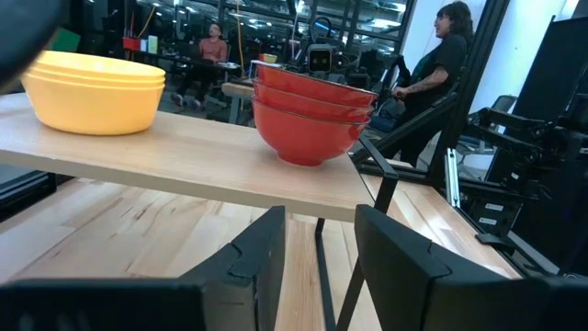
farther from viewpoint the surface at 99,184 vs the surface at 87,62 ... surface at 99,184
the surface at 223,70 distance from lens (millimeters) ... 4103
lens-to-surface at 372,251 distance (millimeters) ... 89
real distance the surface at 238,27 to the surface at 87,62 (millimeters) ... 4263
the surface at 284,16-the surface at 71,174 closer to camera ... surface at 71,174
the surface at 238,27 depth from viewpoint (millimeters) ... 4115
